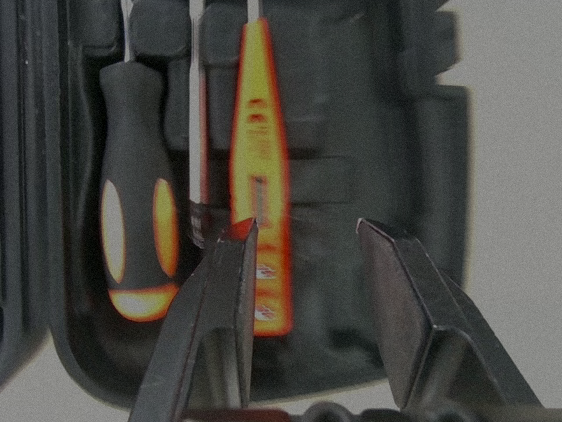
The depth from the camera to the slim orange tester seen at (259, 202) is 12 centimetres.
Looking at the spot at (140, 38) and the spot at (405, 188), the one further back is the spot at (405, 188).
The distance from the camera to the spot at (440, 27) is 12 centimetres.
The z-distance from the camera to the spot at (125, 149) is 11 centimetres.
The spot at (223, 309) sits 6 centimetres from the camera.
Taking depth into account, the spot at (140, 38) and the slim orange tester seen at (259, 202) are 7 centimetres apart.
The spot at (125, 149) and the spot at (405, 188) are 10 centimetres apart.
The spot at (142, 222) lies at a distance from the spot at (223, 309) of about 6 centimetres.
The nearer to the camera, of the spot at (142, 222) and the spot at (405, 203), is the spot at (142, 222).
